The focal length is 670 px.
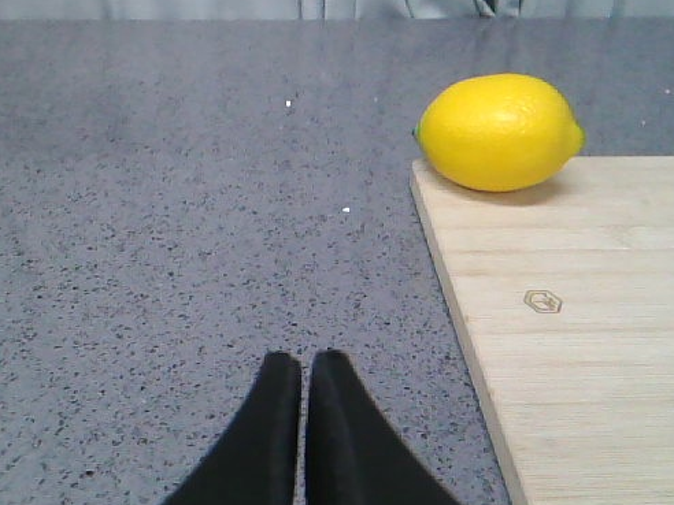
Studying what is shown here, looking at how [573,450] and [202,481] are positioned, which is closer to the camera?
[202,481]

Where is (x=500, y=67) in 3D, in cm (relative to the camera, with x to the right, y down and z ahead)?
(14.6, -16.5, 60.2)

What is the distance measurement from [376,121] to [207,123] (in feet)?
0.420

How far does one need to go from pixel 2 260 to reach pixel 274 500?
33.9cm

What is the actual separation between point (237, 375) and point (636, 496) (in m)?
0.161

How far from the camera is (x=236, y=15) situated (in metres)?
0.680

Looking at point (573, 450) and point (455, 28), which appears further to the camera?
point (455, 28)

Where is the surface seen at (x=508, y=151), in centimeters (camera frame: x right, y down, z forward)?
(9.1, -5.4, 36.1)

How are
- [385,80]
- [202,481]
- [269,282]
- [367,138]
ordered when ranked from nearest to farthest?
[202,481] → [269,282] → [367,138] → [385,80]

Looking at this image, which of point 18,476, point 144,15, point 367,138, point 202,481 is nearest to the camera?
point 202,481

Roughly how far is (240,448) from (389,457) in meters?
0.018

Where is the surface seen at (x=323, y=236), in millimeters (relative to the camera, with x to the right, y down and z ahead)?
(-8, -10, 391)

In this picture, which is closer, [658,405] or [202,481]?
[202,481]

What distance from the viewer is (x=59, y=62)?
58.1 centimetres

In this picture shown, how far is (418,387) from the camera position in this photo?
30.4 cm

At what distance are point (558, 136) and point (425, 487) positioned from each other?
0.316m

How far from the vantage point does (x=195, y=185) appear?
43.0cm

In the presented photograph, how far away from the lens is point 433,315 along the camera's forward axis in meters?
0.343

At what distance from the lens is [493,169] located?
0.370 metres

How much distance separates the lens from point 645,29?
2.264 ft

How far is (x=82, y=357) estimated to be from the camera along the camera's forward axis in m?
0.310

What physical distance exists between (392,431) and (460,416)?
0.699 ft

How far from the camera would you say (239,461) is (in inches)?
3.16
